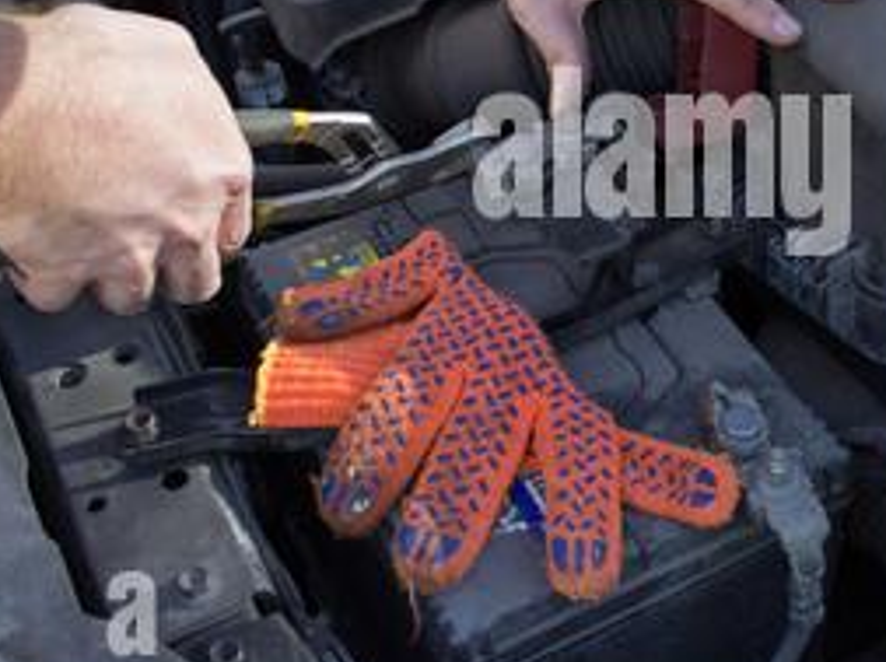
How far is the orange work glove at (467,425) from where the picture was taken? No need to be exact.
43 in

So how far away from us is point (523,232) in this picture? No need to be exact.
48 in

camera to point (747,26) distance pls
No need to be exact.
47 in

